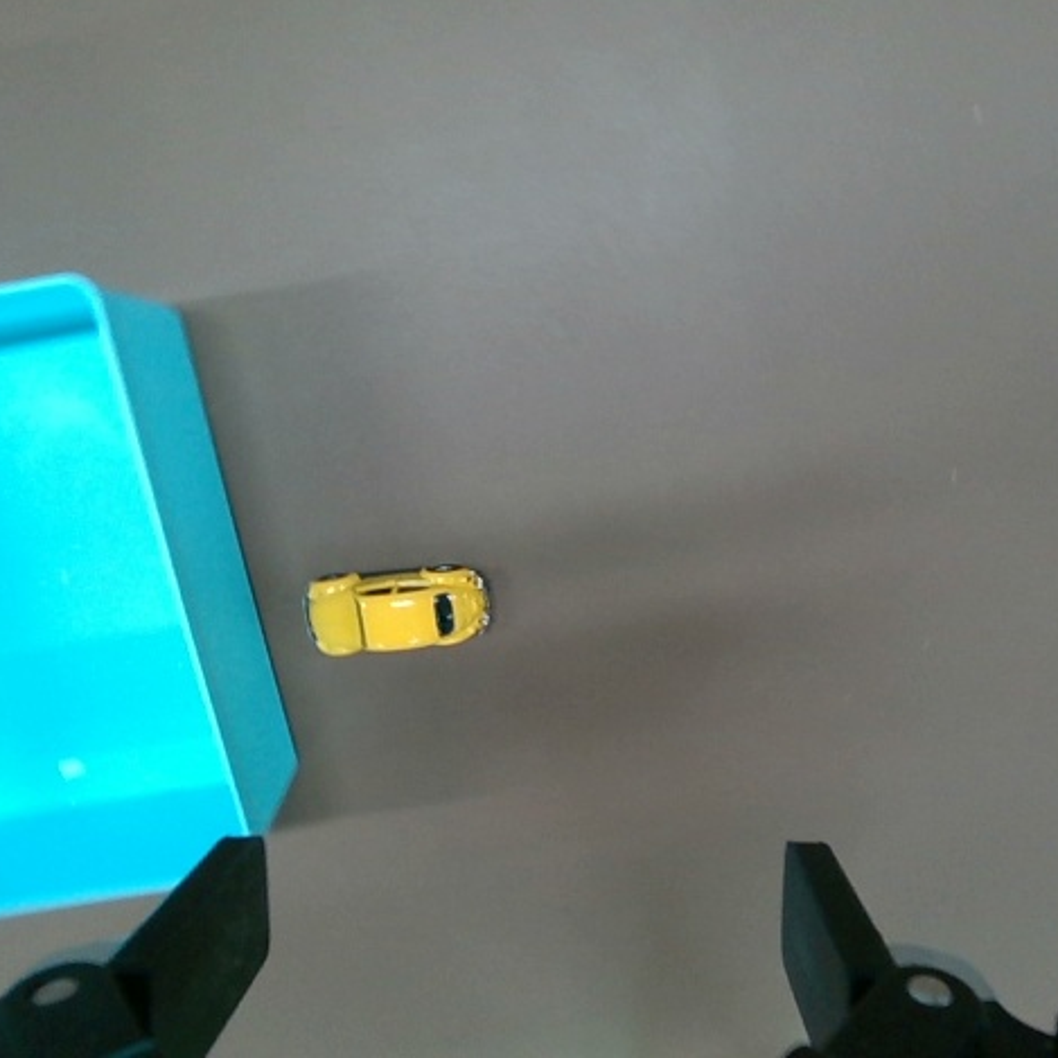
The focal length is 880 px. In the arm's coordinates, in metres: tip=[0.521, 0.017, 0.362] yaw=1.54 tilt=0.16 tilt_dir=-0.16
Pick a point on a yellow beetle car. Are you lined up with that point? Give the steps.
Yellow beetle car: pixel (404, 607)
Going straight down, the gripper lands at: (579, 477)
Offset right in the picture ≈ -0.102 m
Offset up in the picture ≈ -0.068 m
Picture right, in the arm's axes = (cos(yaw), sin(yaw)) = (cos(1.54), sin(1.54)) = (0.031, 1.000)
Picture up, in the arm's axes = (-sin(yaw), cos(yaw)) = (-1.000, 0.031)
Move = offset right × picture right + offset up × picture up = -0.102 × (0.031, 1.000) + (-0.068) × (-1.000, 0.031) = (0.065, -0.104) m
New position = tip + move = (0.521, 0.017) + (0.065, -0.104) = (0.586, -0.087) m
Length of the move = √(0.065² + (-0.104)²) = 0.123 m
Lined up (within 0.02 m)? 0.123 ≥ 0.02, so no
